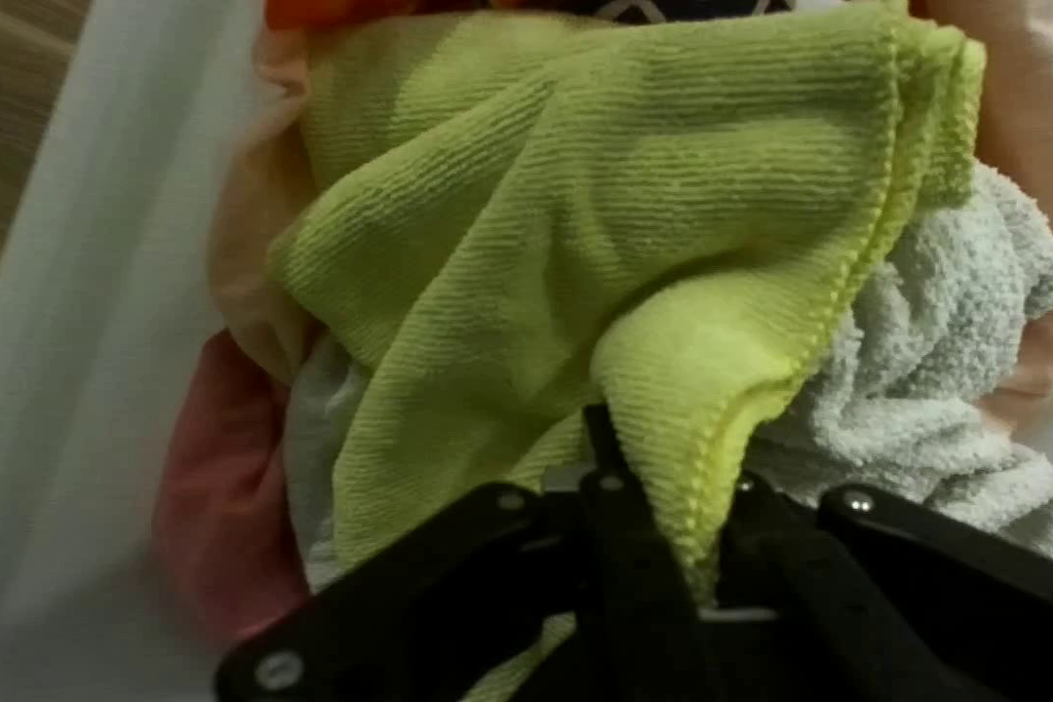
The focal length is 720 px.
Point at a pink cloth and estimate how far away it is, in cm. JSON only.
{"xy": [222, 529], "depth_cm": 21.4}
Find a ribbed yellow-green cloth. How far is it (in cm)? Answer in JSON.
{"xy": [616, 203], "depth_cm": 14.4}
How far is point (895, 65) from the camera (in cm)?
12.4
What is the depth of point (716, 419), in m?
0.13
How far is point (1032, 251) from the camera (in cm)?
15.6
